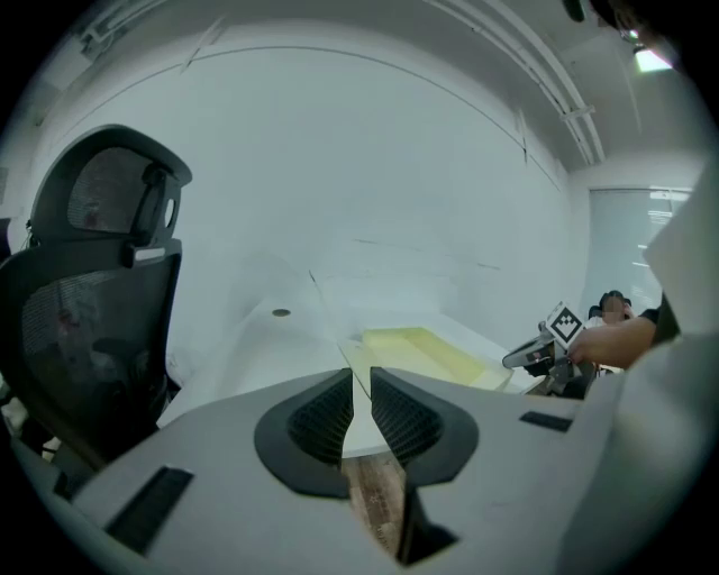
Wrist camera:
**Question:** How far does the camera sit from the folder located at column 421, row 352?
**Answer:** The camera is 0.465 m from the folder located at column 421, row 352.

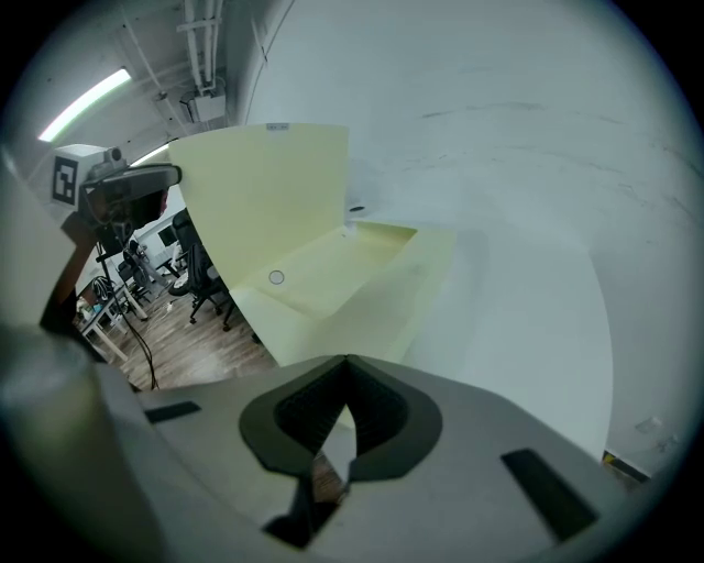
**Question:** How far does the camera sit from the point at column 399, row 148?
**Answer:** The camera is 0.510 m from the point at column 399, row 148.

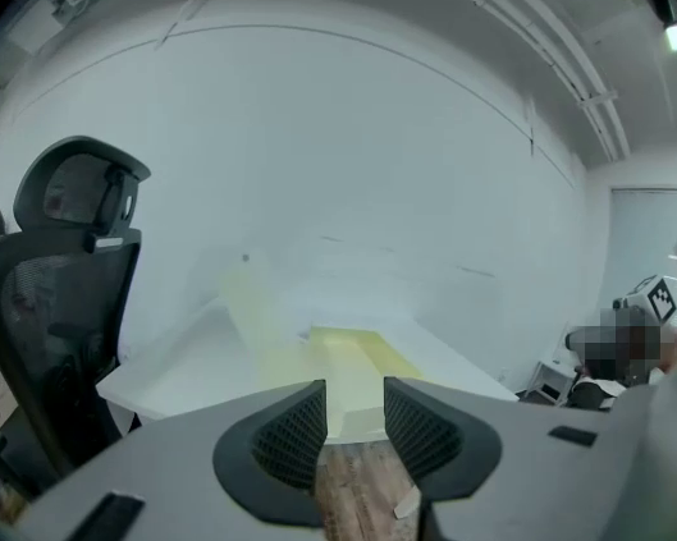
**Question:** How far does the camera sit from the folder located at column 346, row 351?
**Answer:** The camera is 0.506 m from the folder located at column 346, row 351.

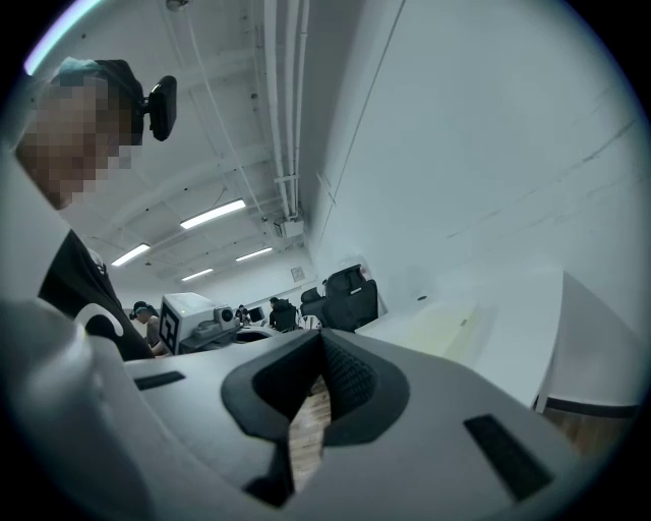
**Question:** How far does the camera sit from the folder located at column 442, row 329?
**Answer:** The camera is 0.433 m from the folder located at column 442, row 329.

